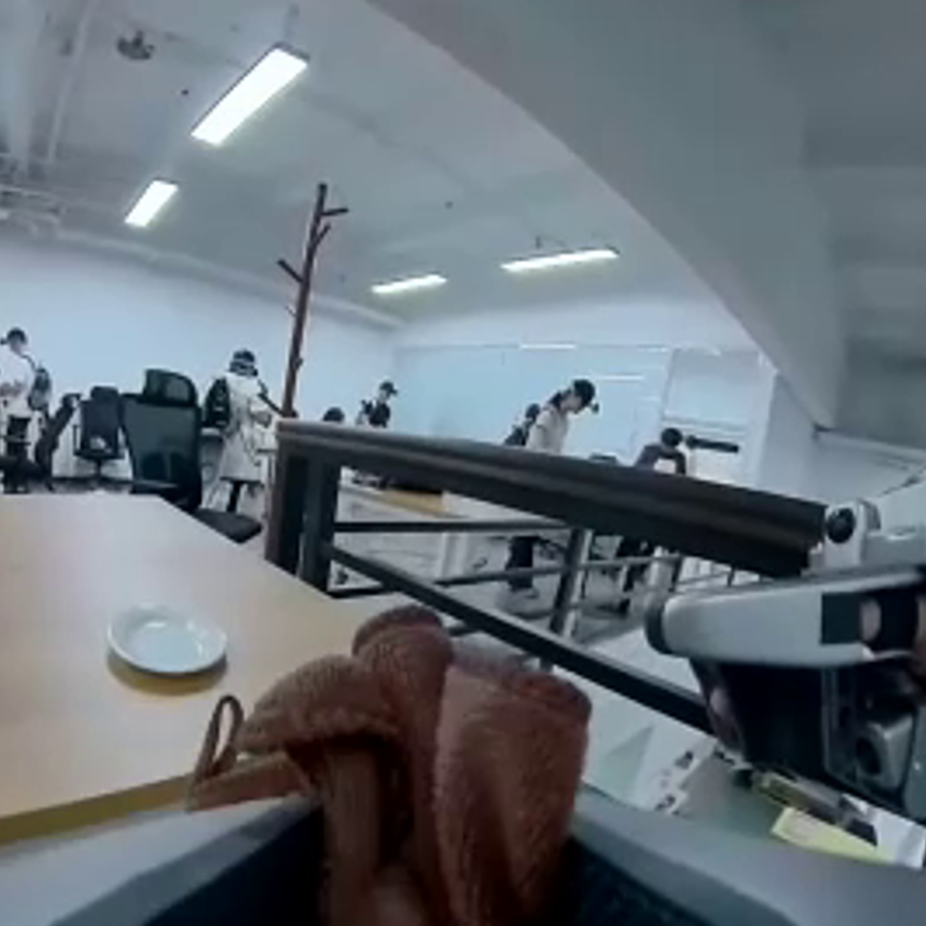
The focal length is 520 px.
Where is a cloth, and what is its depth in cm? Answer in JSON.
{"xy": [422, 844], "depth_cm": 9.2}
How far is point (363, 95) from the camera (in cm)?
274.1
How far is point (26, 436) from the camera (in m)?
3.752
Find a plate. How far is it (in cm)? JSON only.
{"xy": [172, 645], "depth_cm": 52.0}
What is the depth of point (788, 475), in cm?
423.9
